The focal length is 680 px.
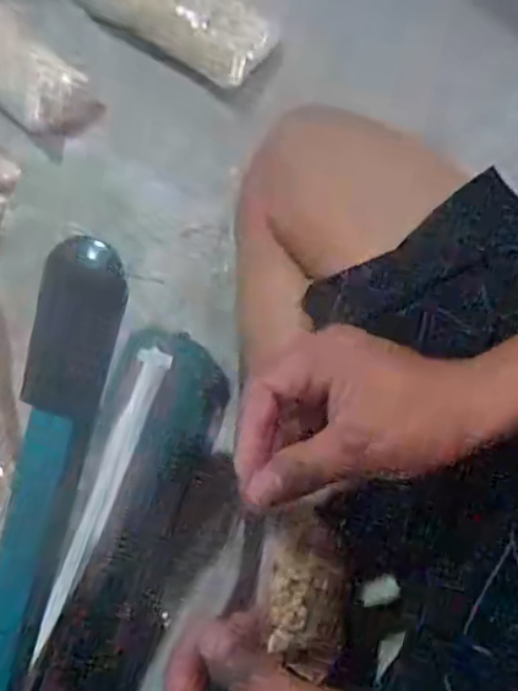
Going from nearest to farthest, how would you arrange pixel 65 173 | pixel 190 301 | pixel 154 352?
pixel 154 352, pixel 190 301, pixel 65 173

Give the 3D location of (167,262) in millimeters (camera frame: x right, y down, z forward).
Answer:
(-85, -72, 662)

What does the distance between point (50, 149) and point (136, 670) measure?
503 mm

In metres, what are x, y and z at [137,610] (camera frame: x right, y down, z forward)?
(-0.100, 0.218, 0.530)

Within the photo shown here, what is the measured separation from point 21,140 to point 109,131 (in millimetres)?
85

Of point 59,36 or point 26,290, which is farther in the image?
point 59,36

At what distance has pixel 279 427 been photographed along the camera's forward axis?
337mm

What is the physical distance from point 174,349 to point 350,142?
0.685ft

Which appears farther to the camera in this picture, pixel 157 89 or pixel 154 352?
pixel 157 89

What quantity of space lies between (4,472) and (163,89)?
416 mm

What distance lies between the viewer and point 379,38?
834mm

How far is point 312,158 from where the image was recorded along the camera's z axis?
556mm

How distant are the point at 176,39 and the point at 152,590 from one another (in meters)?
0.529

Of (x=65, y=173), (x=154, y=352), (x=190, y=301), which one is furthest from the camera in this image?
(x=65, y=173)

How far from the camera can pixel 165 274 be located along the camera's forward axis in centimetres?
65.8

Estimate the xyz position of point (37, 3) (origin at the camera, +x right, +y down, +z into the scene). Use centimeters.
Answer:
(-23.1, -34.8, 80.3)

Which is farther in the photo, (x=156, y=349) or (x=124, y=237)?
(x=124, y=237)

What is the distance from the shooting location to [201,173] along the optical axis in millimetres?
700

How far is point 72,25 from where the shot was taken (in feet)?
2.589

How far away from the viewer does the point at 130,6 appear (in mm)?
749

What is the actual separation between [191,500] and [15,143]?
402mm

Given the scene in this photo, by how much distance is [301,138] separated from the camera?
1.819ft

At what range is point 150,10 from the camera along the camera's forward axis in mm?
738
